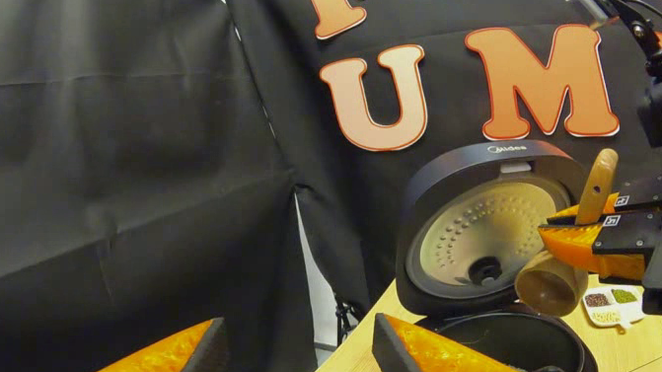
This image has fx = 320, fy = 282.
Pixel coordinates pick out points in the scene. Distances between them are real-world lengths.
[request] Distance, the point at (300, 176) to the point at (485, 124)? Use a full sentence.
[reply] The straight-line distance between the point at (300, 176) and the point at (485, 124) is 65.2 centimeters.
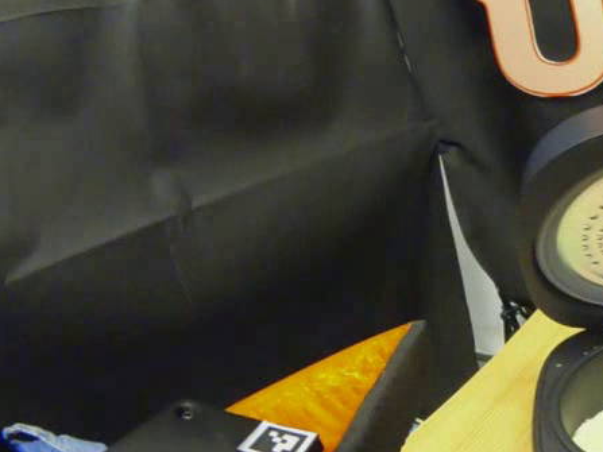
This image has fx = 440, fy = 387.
[request] Distance, the point at (391, 188) to the point at (595, 366)? Use a full sentence.
[reply] The straight-line distance between the point at (391, 188) and the point at (595, 366) is 72.3 centimeters.
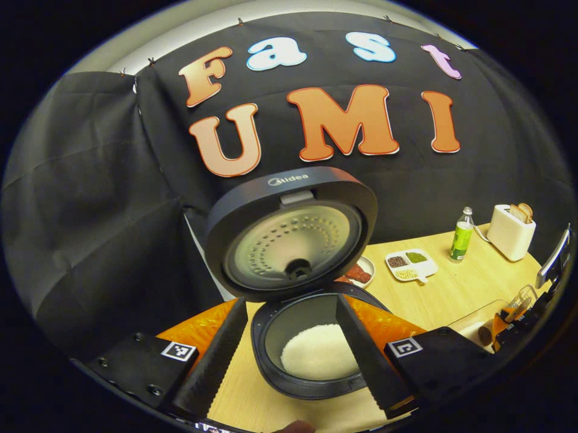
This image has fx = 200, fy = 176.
[request] Distance, the point at (345, 267) to the point at (131, 297)? Use a full sentence.
[reply] The straight-line distance between the point at (345, 267) and the point at (131, 297) is 71.7 centimeters.
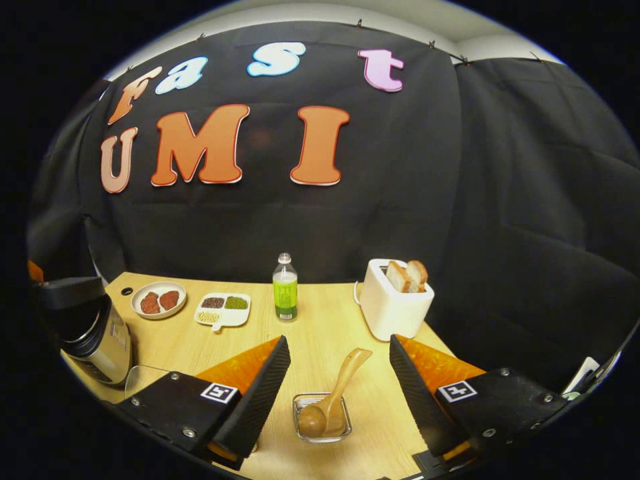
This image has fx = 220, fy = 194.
[request] Distance, the point at (315, 360) to the point at (255, 239)? Use a full sentence.
[reply] The straight-line distance between the point at (315, 360) and the point at (255, 239) is 47.2 centimeters.
